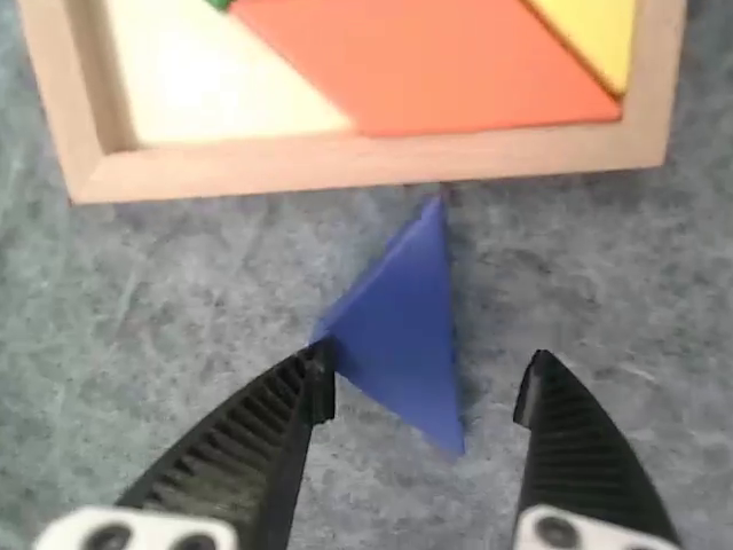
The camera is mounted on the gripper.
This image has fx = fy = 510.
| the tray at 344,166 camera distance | 0.10 m |
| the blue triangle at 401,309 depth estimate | 0.11 m |
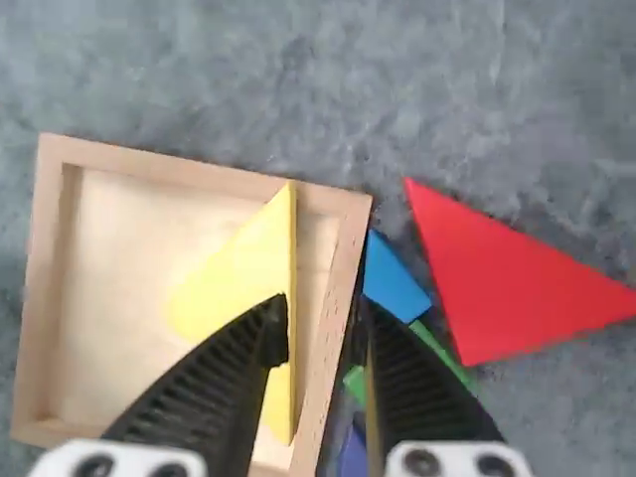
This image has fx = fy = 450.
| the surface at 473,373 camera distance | 0.16 m |
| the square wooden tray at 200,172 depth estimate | 0.16 m |
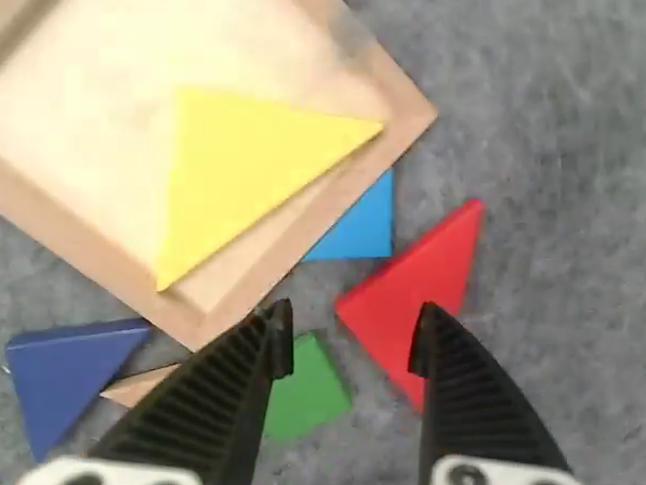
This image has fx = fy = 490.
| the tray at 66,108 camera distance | 0.16 m |
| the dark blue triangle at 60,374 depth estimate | 0.17 m |
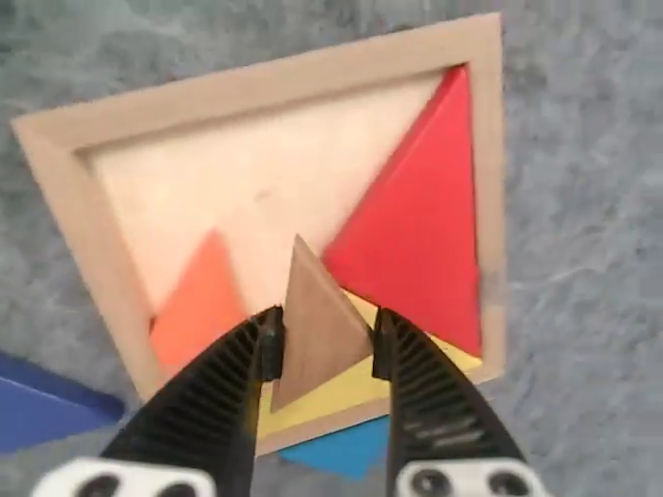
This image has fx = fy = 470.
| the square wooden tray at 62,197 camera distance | 0.11 m |
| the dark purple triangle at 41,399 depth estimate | 0.13 m |
